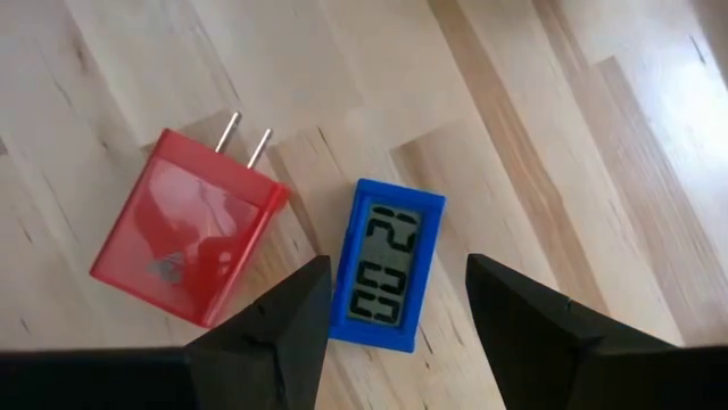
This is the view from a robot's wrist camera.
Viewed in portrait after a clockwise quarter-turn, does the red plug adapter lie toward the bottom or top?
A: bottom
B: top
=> B
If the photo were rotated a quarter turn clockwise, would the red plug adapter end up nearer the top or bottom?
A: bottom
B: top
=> B
